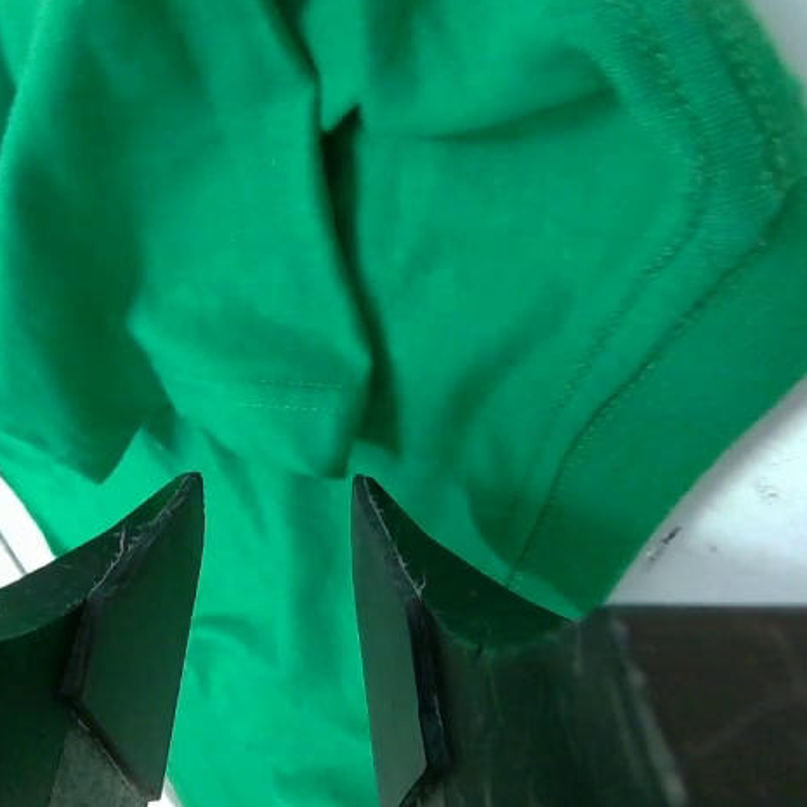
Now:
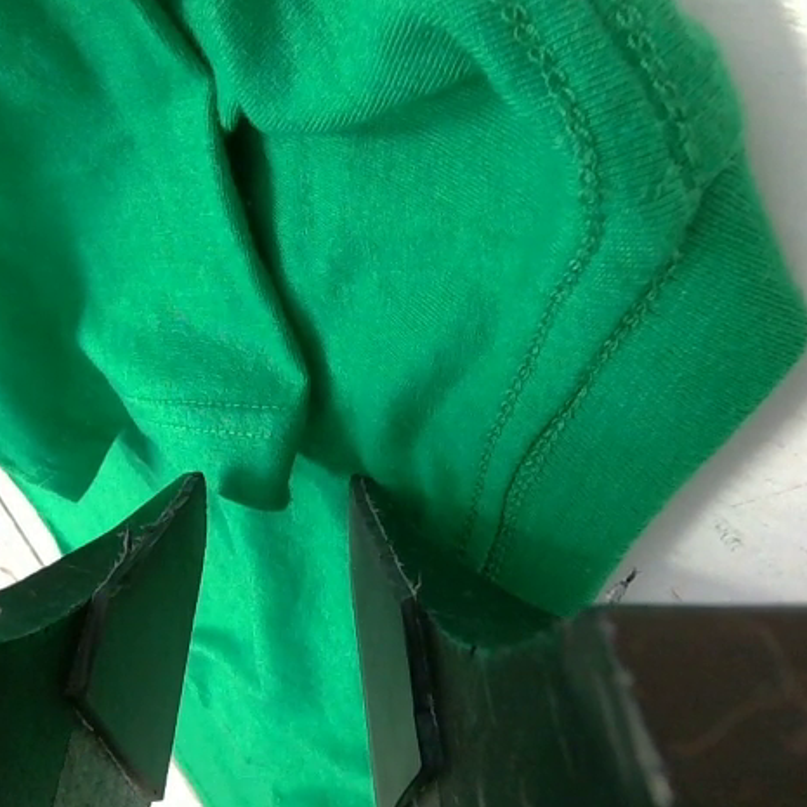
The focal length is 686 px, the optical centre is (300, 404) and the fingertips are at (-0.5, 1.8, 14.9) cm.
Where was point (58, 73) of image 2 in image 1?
[166, 70]
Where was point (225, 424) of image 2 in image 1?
[289, 400]
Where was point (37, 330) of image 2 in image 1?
[86, 313]
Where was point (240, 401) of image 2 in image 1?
[304, 380]
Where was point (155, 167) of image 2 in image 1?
[241, 162]
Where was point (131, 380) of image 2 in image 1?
[190, 361]
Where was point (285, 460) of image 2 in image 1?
[346, 434]
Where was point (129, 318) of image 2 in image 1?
[188, 303]
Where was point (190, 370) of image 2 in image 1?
[253, 351]
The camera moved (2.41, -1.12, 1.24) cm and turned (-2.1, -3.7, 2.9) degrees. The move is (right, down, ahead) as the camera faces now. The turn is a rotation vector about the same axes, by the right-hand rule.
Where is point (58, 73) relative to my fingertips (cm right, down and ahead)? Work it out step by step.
Match in image 1: (166, 70)
Lens distortion: small
Corrected for the turn = (166, 70) rotated by (2.1, 3.7, -2.9) degrees = (192, 49)
Disparity in x = 192 - 58 = 134 px
Pixels from centre = 192 - 300 = -108 px
Depth = (focal length × move right - pixels from centre × move ahead) / disparity = (686 × 2.41 - (-108) × 1.24) / 134 = (1653.26 - (-133.92)) / 134 = 1787.18 / 134 = 13.3 cm
Right of the camera = (x - centre x) × depth / focal length = (58 - 300) × 13.3 / 686 = -4.7 cm
Down from the camera = (y - centre y) × depth / focal length = (73 - 404) × 13.3 / 686 = -6.4 cm
Offset = (right, down, depth) - fingertips = (-4.7, -6.4, 13.3) - (-0.5, 1.8, 14.9) = (-4.2, -8.2, -1.6) cm
Is that point where the fingertips would close? no
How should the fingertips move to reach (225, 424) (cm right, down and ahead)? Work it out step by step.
Match in image 1: (289, 400)
Lens distortion: small
Corrected for the turn = (289, 400) rotated by (2.1, 3.7, -2.9) degrees = (332, 374)
Disparity in x = 332 - 225 = 107 px
Pixels from centre = 332 - 300 = 32 px
Depth = (focal length × move right - pixels from centre × move ahead) / disparity = (686 × 2.41 - 32 × 1.24) / 107 = (1653.26 - 39.68) / 107 = 1613.58 / 107 = 15.1 cm
Right of the camera = (x - centre x) × depth / focal length = (225 - 300) × 15.1 / 686 = -1.7 cm
Down from the camera = (y - centre y) × depth / focal length = (424 - 404) × 15.1 / 686 = 0.4 cm
Offset = (right, down, depth) - fingertips = (-1.7, 0.4, 15.1) - (-0.5, 1.8, 14.9) = (-1.2, -1.4, 0.2) cm
Is that point where the fingertips would close? maybe
